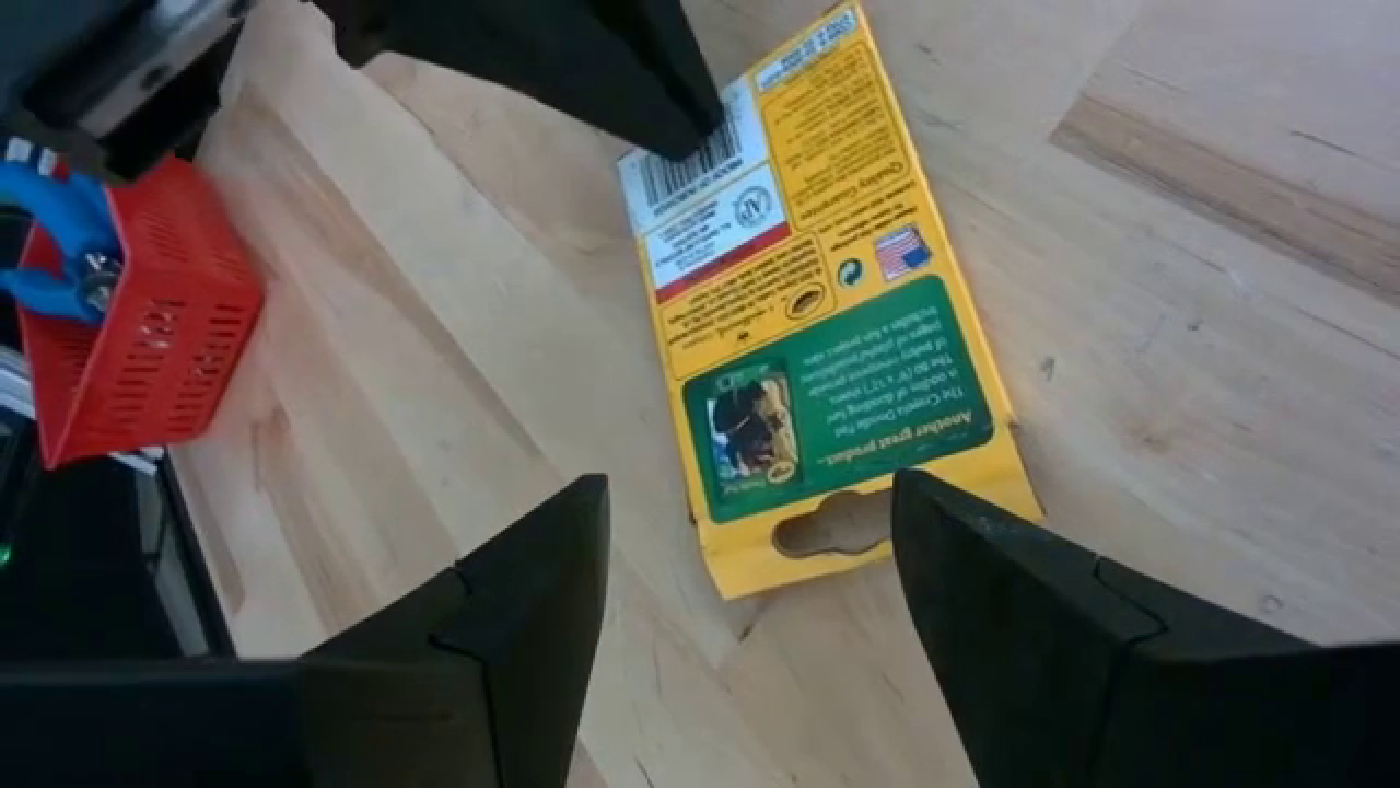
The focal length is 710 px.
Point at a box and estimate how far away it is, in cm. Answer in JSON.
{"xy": [834, 384], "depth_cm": 14.2}
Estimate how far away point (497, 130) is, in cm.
23.5
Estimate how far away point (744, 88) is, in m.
0.163
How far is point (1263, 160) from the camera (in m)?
0.113
